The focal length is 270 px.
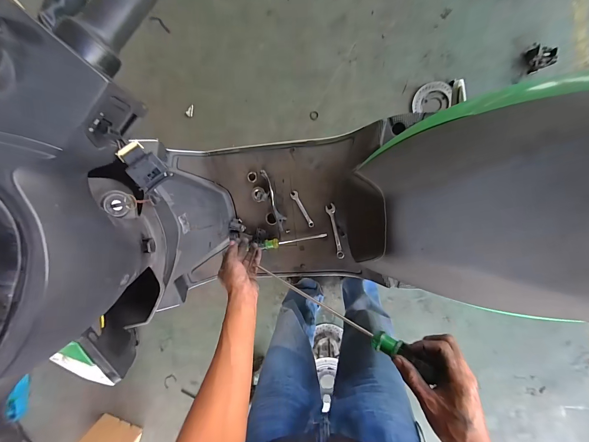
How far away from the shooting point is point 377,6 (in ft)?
3.66

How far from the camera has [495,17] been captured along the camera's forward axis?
1110mm

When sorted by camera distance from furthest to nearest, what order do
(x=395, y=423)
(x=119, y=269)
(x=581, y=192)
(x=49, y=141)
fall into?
(x=395, y=423), (x=581, y=192), (x=119, y=269), (x=49, y=141)

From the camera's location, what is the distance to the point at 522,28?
1.09m

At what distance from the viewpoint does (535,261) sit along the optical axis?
16.49 inches

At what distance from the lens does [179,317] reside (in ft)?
4.61

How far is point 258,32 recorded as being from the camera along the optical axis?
1.14 metres

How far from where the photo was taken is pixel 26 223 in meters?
0.21

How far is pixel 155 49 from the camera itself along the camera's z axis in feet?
4.01

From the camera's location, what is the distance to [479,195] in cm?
40.7

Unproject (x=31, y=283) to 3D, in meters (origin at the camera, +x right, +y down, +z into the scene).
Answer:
(-0.212, 0.050, 0.222)

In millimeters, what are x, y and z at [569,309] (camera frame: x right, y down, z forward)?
(422, 136, 422)

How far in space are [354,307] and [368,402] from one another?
0.37 meters

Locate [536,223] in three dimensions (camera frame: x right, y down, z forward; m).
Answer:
(0.356, 0.003, 0.403)

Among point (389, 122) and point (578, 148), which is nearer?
point (578, 148)

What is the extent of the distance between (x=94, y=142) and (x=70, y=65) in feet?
0.19

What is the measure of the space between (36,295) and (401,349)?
417 mm

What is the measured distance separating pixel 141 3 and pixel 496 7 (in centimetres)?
145.2

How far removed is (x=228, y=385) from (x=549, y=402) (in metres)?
1.64

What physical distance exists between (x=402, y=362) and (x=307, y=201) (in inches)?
20.99

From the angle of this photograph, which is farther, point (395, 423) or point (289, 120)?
point (289, 120)

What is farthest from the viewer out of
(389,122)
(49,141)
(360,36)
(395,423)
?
(360,36)
